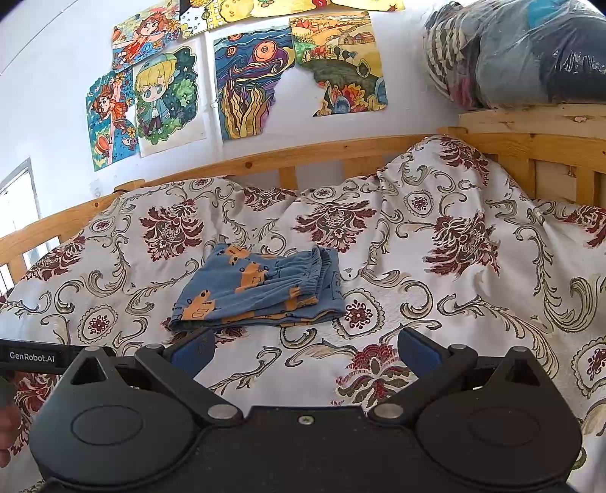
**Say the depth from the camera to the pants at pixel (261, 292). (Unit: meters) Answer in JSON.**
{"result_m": 0.354}

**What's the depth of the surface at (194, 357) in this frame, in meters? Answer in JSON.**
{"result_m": 0.101}

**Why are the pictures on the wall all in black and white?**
They aren't black and white; the pictures on the wall are brightly coloured.

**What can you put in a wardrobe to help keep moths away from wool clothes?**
Cedar blocks or lavender sachets

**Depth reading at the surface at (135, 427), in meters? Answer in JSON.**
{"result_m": 0.044}

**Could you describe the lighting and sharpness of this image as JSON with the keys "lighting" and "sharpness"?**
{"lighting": "bright", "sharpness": "mostly clear"}

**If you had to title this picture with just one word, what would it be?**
Bedroom

